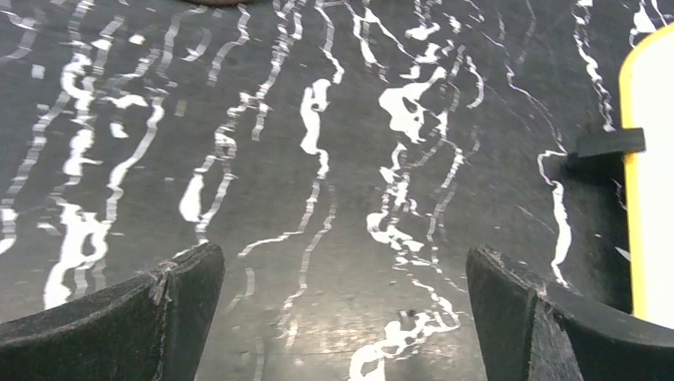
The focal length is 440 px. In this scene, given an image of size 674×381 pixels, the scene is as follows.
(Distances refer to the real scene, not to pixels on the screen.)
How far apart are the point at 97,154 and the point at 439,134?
0.19 meters

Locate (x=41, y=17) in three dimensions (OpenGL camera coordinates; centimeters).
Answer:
(-18.9, 11.1, -29.2)

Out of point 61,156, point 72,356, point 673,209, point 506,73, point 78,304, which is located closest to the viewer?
point 72,356

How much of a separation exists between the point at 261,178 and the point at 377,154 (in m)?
0.07

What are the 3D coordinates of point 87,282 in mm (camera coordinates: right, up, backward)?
(-121, -45, -218)

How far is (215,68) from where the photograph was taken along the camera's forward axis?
27.4 centimetres

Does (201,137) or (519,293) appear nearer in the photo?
(519,293)

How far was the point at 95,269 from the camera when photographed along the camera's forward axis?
0.22m

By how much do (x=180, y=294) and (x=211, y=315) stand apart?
2.8 cm

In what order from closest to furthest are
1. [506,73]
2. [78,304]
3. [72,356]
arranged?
[72,356] → [78,304] → [506,73]

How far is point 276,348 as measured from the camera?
0.20m

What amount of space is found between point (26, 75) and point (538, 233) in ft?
1.02

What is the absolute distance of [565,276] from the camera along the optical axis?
0.708ft

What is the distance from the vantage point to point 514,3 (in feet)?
0.98

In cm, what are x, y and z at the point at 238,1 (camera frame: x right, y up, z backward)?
(-6.5, 12.5, -29.6)

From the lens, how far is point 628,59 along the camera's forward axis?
239 millimetres

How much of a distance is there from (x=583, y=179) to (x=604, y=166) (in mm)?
15

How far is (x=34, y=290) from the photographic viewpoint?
0.709ft

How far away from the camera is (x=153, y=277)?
110 mm

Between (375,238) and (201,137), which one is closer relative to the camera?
(375,238)

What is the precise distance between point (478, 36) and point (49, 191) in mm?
271

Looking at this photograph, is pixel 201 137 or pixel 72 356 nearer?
pixel 72 356

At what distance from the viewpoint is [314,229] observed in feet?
0.75
